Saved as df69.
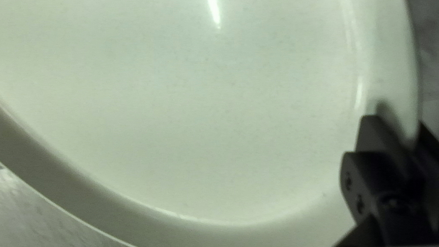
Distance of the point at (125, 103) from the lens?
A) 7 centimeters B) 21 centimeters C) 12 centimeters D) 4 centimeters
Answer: B)
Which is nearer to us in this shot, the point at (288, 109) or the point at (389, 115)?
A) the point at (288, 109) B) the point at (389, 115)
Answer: B)
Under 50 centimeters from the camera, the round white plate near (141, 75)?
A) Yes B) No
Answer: A)
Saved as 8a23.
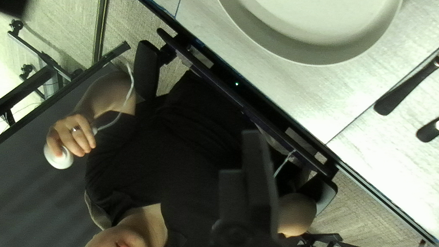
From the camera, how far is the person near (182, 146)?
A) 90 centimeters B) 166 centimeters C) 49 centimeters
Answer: A)
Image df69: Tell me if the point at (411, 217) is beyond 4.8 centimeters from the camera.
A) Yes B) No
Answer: A)
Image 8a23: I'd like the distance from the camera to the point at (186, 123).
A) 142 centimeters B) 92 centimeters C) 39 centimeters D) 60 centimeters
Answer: B)
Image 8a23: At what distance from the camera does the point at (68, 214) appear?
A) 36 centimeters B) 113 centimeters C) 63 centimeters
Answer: B)
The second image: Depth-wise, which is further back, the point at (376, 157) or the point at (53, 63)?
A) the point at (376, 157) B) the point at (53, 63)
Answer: B)
